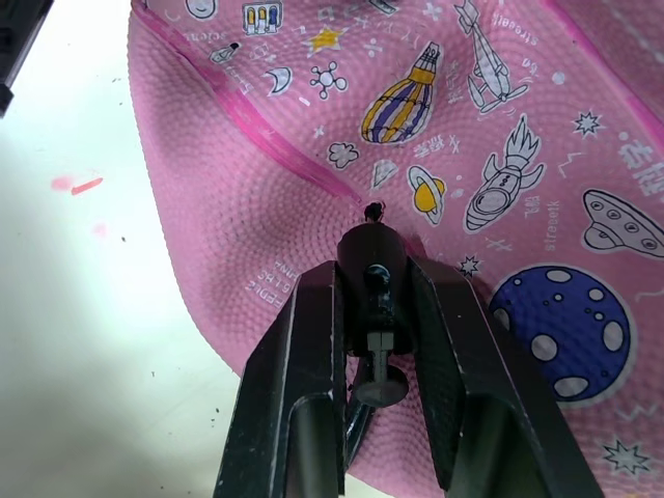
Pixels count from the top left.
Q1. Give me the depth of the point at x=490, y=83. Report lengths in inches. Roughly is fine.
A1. 4 in

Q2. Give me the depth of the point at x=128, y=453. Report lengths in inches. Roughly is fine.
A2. 6 in

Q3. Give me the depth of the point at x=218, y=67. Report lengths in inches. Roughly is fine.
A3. 4 in

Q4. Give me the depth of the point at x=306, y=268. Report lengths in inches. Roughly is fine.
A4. 4 in

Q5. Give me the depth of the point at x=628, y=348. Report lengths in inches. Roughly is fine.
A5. 3 in

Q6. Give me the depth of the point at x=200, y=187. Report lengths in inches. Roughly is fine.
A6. 4 in

